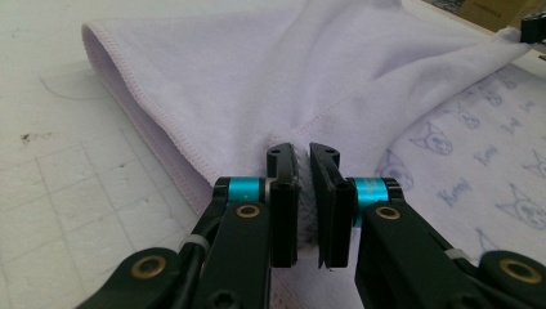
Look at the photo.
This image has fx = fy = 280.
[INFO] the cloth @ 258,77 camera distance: 193 millimeters
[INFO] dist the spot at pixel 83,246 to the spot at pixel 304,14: 259 millimeters
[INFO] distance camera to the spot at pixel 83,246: 111 millimeters
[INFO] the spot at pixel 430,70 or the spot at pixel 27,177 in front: the spot at pixel 27,177
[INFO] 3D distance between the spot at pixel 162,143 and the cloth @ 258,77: 83 millimeters
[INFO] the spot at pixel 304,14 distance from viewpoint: 271 millimeters
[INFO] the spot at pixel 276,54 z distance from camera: 213 millimeters
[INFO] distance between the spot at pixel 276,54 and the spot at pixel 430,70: 121 millimeters
